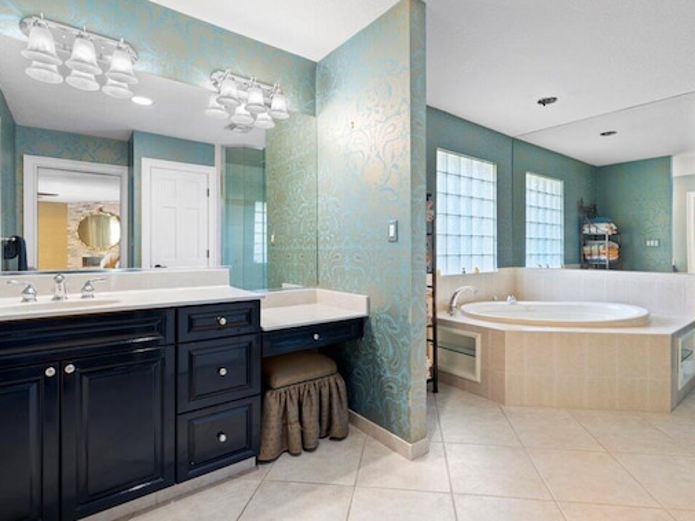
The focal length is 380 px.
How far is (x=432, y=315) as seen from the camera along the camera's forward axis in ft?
9.59

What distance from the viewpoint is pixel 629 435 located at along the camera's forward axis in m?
2.17

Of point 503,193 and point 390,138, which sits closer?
point 390,138

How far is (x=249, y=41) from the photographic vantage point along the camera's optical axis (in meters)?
2.38

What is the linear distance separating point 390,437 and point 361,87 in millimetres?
2043

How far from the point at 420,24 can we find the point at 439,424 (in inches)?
91.9

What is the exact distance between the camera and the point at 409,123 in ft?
6.43

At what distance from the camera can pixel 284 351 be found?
6.62ft

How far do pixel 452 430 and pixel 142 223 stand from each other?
2149 millimetres

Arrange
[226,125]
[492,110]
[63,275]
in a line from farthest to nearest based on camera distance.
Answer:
[492,110] → [226,125] → [63,275]

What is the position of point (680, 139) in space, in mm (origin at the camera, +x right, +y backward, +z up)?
(2776, -2998, 1010)

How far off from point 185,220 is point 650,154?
3.79 m

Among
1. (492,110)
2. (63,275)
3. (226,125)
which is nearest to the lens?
(63,275)

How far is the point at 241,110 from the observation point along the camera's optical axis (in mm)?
2362

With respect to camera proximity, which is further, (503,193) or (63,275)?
(503,193)

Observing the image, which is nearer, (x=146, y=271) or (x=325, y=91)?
(x=146, y=271)

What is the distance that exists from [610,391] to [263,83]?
3086 millimetres

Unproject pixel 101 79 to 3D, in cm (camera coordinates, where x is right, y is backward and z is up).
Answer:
(-125, -200, 93)

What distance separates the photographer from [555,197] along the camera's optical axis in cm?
385

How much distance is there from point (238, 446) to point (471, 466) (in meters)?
1.16

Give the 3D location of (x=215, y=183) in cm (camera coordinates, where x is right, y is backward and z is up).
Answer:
(-79, -234, 47)

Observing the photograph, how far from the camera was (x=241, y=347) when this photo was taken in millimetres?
1876

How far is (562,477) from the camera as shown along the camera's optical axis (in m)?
1.79
